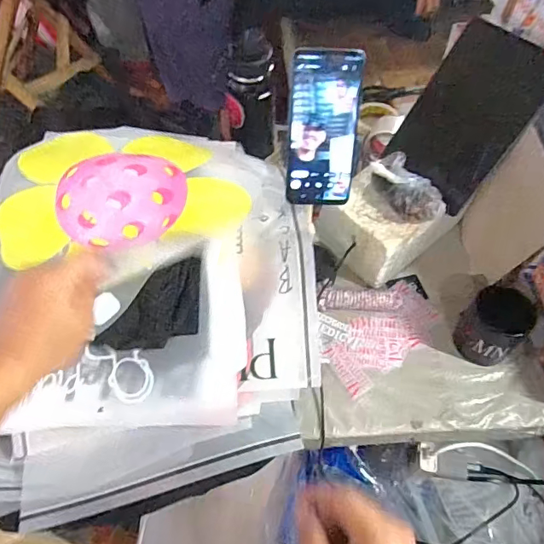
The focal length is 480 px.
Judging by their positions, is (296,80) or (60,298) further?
(296,80)

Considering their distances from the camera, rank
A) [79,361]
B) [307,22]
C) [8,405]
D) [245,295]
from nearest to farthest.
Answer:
[8,405], [79,361], [245,295], [307,22]

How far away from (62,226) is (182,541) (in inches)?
41.87

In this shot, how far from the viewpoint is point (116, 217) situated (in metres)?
0.54

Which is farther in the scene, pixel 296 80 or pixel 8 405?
pixel 296 80

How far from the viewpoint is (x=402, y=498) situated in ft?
2.37

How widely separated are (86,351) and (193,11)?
105.6cm

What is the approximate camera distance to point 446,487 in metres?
0.78

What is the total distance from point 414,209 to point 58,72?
220.4 cm

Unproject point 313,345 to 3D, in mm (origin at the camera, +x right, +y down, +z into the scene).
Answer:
(47, 85, 546)

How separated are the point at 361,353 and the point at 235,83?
0.46m

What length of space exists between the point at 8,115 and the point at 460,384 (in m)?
2.12

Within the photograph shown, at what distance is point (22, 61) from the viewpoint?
2423mm

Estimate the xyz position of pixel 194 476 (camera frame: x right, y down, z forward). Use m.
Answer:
(-0.083, 0.221, 0.515)

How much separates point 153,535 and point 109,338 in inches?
38.88

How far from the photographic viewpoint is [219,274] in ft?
1.70

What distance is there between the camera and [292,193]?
0.57 meters

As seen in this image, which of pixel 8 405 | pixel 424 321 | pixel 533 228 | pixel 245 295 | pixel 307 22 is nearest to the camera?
pixel 8 405

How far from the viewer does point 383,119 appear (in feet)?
3.00

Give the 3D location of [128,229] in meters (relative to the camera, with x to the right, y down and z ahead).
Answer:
(-0.160, -0.047, 0.529)

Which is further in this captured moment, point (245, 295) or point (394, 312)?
point (394, 312)

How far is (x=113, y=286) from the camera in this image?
1.619 ft

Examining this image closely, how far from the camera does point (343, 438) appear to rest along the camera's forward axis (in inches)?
25.46
